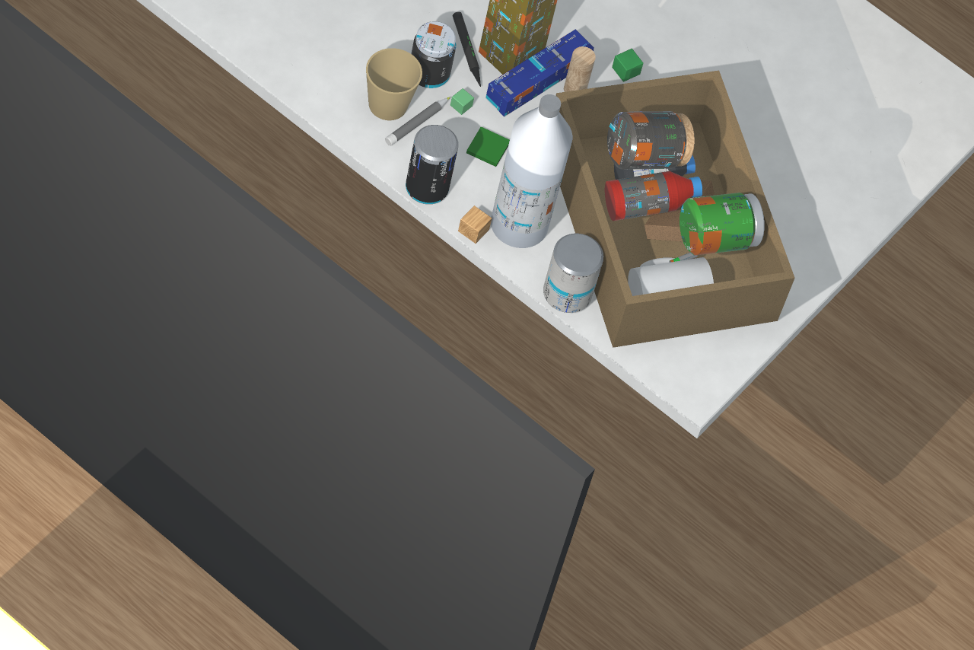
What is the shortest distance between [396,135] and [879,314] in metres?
1.21

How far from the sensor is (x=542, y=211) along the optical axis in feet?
14.99

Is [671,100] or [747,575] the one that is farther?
[747,575]

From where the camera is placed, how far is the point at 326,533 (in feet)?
15.37

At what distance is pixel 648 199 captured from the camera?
4.60 metres

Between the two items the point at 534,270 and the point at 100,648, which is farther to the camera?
the point at 100,648

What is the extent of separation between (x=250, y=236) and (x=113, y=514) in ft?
3.37

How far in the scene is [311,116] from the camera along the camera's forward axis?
4.72 m

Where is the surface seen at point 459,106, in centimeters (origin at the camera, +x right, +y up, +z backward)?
(-4.1, 33.5, -474.3)

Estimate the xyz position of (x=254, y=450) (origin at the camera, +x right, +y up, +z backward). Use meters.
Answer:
(-0.350, -0.190, -4.666)

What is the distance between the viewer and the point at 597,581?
5.17 meters

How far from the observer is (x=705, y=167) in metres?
4.76

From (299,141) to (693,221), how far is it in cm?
121.6

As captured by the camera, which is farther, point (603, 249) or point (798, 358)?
point (798, 358)

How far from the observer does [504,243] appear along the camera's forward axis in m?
4.64

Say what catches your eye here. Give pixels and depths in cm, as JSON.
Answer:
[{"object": "cube", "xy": [462, 101], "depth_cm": 474.0}, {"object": "block", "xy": [627, 65], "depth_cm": 481.0}]

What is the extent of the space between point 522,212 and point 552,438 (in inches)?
23.12

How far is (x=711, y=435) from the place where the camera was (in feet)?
17.56
